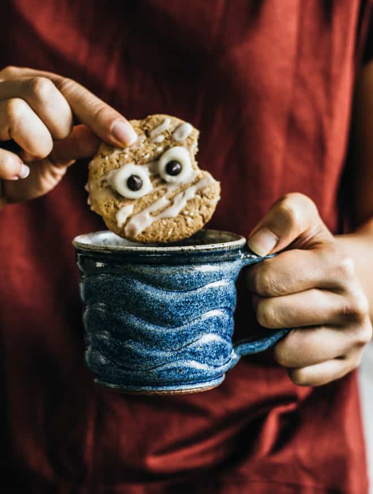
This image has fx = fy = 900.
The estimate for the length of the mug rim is 3.5 inches.
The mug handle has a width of 1.3 inches.
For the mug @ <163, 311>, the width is 4.4 inches.
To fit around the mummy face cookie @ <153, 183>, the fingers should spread 2.9 inches.
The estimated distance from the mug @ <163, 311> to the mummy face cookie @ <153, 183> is 3.3 inches.
